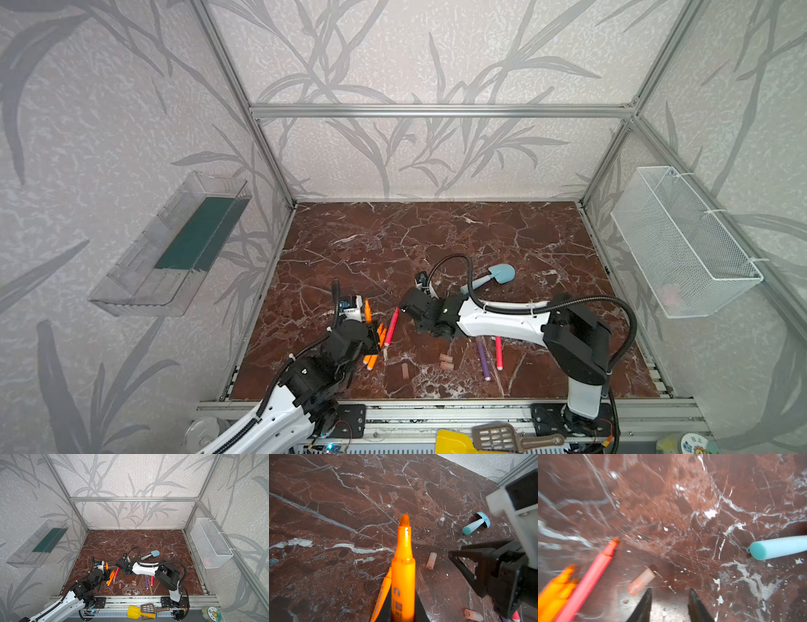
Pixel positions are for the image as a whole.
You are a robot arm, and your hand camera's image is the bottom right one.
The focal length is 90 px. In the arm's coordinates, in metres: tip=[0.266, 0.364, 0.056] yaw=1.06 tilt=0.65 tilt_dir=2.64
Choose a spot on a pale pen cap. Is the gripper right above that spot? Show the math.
Pale pen cap: pixel (641, 584)
Spot straight below the gripper: (668, 581)
Offset right in the image ~ -0.037 m
Offset up in the image ~ -0.001 m
Image right, in the arm's axes = (cos(yaw), sin(yaw)) = (cos(1.06), sin(1.06)) = (0.489, 0.872)
Image up, in the arm's axes = (-sin(yaw), cos(yaw)) = (-0.872, 0.489)
Move = offset right * image right + offset up * image up = -0.037 * (0.489, 0.872) + (-0.001) * (-0.872, 0.489) = (-0.017, -0.033) m
Target = tip + move = (0.266, 0.364) + (-0.017, -0.033) = (0.249, 0.331) m
Length of the move = sqrt((-0.017)**2 + (-0.033)**2) = 0.037 m
Lined up (within 0.02 m)? 0.037 >= 0.02, so no
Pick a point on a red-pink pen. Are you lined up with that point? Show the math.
Red-pink pen: pixel (593, 577)
Spot straight below the gripper: (668, 581)
Offset right in the image ~ -0.098 m
Offset up in the image ~ 0.008 m
Image right, in the arm's axes = (cos(yaw), sin(yaw)) = (cos(1.06), sin(1.06)) = (0.489, 0.872)
Image up, in the arm's axes = (-sin(yaw), cos(yaw)) = (-0.872, 0.489)
Move = offset right * image right + offset up * image up = -0.098 * (0.489, 0.872) + 0.008 * (-0.872, 0.489) = (-0.055, -0.082) m
Target = tip + move = (0.266, 0.364) + (-0.055, -0.082) = (0.211, 0.282) m
Length of the move = sqrt((-0.055)**2 + (-0.082)**2) = 0.099 m
Lined up (within 0.02 m)? 0.099 >= 0.02, so no
